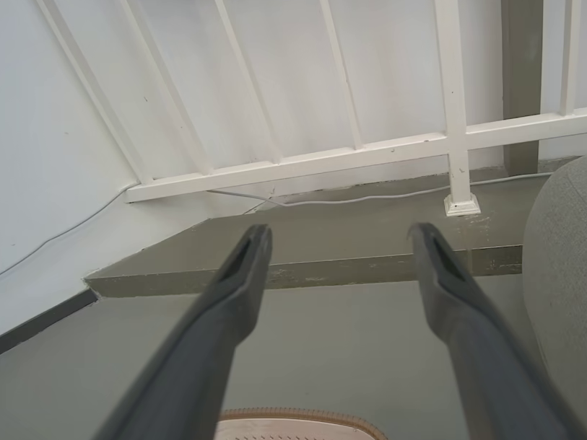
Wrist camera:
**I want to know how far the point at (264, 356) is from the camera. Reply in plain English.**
Looks like 69.6 cm.

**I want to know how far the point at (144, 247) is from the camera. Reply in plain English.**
Looks like 107.4 cm.

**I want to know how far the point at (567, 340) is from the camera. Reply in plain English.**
Looks like 31.3 cm.

